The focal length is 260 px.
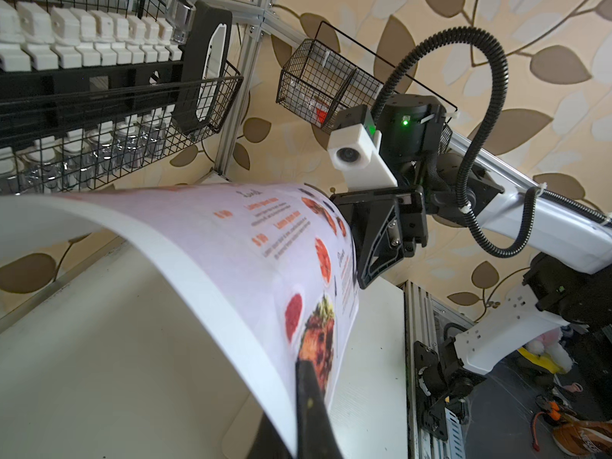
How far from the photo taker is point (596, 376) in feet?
3.086

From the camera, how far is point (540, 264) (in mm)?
433

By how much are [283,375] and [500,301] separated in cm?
99.4

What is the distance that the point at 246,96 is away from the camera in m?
0.736

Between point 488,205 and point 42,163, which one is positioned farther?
point 488,205

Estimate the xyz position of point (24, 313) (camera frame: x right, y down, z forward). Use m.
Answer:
(-0.450, 0.126, 0.389)

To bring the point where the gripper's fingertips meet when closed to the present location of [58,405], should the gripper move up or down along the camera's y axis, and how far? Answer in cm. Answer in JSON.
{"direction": "down", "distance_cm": 17.7}

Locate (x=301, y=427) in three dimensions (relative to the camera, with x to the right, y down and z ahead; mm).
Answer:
(-1, 47, 64)

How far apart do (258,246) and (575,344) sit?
4.779 feet

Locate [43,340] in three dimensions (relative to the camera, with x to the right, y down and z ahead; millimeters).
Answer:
(-403, 160, 375)

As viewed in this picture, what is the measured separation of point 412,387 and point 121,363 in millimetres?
605

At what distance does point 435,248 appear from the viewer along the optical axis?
2.652 feet

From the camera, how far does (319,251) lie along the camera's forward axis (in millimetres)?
131

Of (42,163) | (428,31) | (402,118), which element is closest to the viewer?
(42,163)

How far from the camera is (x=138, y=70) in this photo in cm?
20.4

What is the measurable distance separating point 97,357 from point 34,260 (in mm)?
174

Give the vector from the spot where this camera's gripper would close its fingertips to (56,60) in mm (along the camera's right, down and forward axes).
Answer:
(-144, -144, 50)

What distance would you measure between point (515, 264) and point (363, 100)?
0.619 metres

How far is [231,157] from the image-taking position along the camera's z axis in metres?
0.855

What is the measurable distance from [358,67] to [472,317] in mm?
826

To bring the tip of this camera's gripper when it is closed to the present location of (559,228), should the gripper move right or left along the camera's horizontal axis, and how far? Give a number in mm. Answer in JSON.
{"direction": "right", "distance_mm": 326}

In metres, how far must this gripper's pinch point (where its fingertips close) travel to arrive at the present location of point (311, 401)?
0.024

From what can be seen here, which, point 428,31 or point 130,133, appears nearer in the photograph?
point 130,133

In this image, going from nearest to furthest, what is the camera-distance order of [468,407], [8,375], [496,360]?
[8,375]
[496,360]
[468,407]

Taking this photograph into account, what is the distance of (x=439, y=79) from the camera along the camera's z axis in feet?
1.932

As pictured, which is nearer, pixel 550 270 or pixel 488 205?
pixel 488 205

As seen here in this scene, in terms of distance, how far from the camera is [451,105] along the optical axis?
597mm
